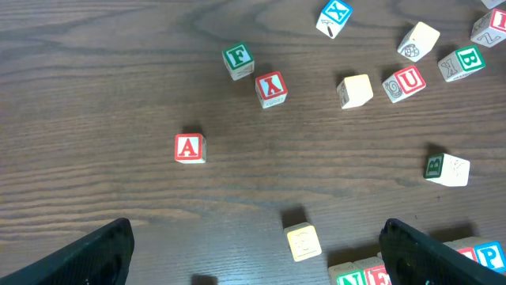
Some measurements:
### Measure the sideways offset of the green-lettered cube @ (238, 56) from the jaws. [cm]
Left 2.0 cm.

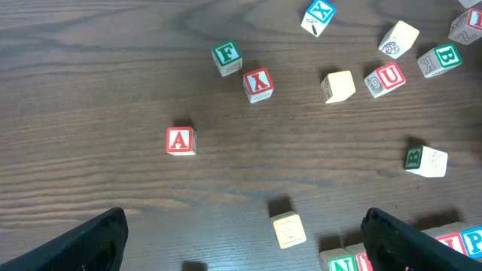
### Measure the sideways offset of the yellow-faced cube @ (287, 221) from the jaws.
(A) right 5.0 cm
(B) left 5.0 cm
A

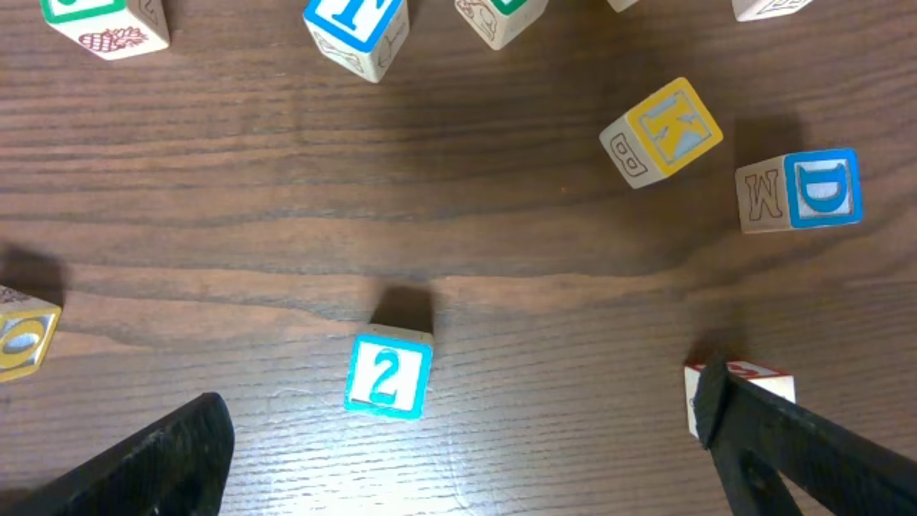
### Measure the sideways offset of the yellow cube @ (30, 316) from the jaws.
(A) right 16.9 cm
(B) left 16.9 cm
B

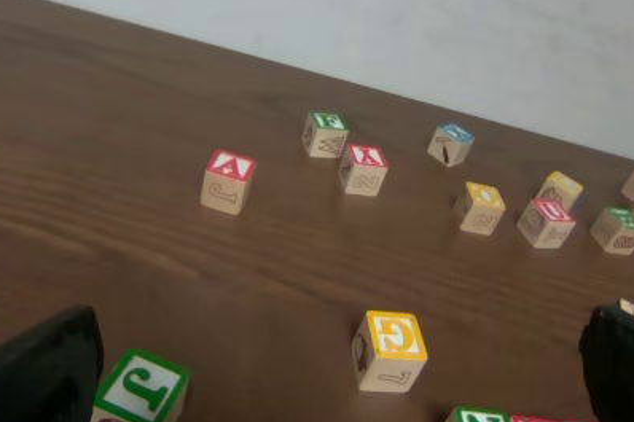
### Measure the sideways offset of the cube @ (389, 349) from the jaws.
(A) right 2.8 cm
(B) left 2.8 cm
A

